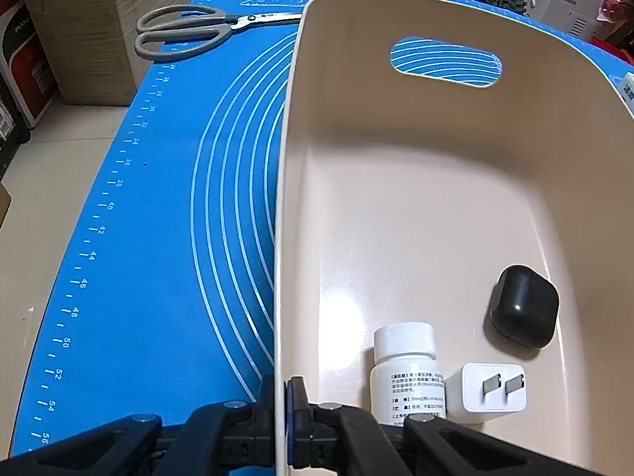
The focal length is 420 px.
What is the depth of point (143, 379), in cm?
22.2
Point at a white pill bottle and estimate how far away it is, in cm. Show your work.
Position in the image: (407, 380)
Edge pixels: (370, 375), (441, 371)
Apparent span = √((441 - 370)² + (375 - 371)²) = 71 px
Real span ≈ 3.4 cm
Distance = focal length × real span / apparent span = 420 × 3.4 / 71 = 20.1 cm
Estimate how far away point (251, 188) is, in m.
0.280
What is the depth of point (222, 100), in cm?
31.8
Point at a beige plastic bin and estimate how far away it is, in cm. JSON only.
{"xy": [417, 186], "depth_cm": 28.4}
